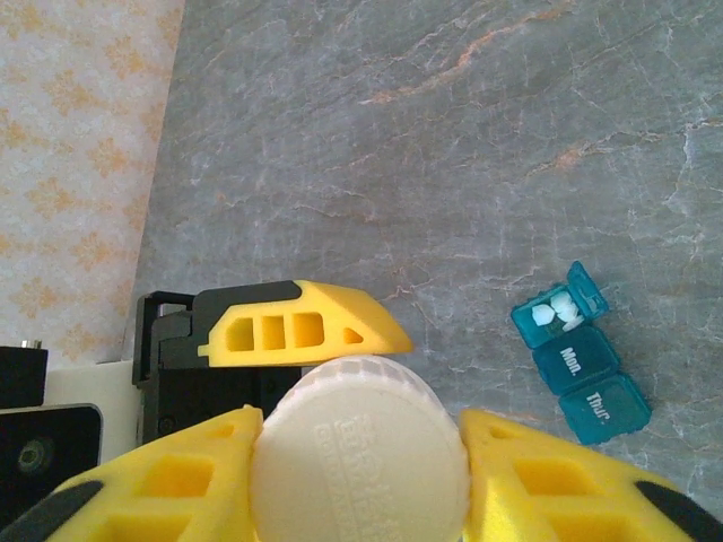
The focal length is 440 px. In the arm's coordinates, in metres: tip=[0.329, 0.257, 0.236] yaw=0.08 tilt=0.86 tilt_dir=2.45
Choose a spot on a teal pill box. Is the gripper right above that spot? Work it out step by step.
Teal pill box: pixel (575, 364)
Going straight down, the gripper lands at: (367, 433)
Error right in the picture ≈ -0.008 m (as if seen from straight overhead; perspective puts the point's pixel right of the landing spot)
Error up in the picture ≈ -0.003 m
Picture right, in the arm's axes = (cos(yaw), sin(yaw)) = (cos(0.08), sin(0.08)) = (0.997, 0.080)
Picture up, in the arm's axes = (-sin(yaw), cos(yaw)) = (-0.080, 0.997)
Move = error right · picture right + error up · picture up = -0.008 · (0.997, 0.080) + (-0.003) · (-0.080, 0.997) = (-0.008, -0.004) m
New position = tip + move = (0.329, 0.257) + (-0.008, -0.004) = (0.321, 0.253) m
Length of the move = √((-0.008)² + (-0.004)²) = 0.009 m
Lined up (within 0.02 m)? 0.009 < 0.02, so yes
